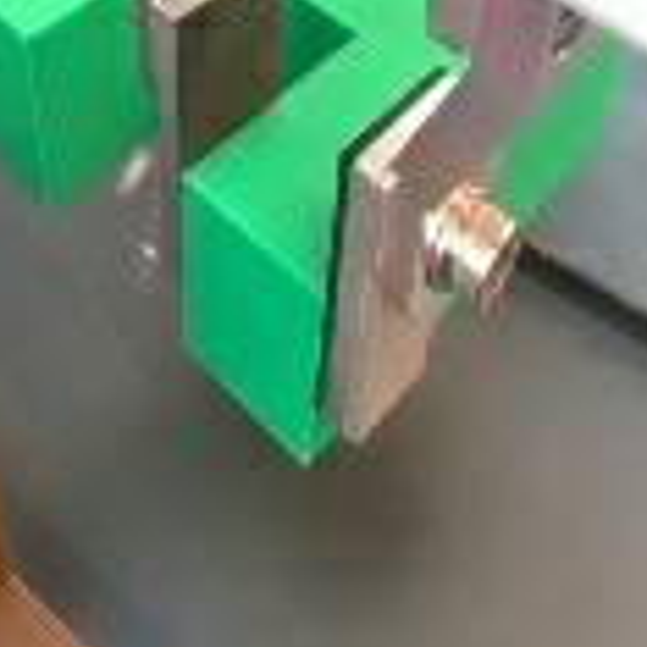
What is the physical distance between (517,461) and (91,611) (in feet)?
0.364

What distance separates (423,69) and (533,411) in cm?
9.2

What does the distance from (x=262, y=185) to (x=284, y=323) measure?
0.059ft

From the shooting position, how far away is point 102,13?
17.7 centimetres

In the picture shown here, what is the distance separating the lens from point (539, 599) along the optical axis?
0.207 meters

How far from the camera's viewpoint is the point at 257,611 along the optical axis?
0.198 m

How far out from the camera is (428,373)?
0.786 ft

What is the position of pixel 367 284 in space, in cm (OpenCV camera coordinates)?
(0.6, -0.4, 12.0)

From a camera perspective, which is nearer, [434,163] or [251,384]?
[434,163]

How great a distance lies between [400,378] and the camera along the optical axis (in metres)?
0.137

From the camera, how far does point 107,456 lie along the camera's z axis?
0.216 meters

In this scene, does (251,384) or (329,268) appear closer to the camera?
(329,268)

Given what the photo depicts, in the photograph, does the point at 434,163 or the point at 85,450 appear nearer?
the point at 434,163

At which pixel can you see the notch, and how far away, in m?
(273, 323), 0.143 m

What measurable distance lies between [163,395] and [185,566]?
0.040m

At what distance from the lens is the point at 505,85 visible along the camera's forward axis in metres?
0.111

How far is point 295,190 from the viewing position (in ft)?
0.479

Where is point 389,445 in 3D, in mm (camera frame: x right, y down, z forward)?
(17, 24, 226)
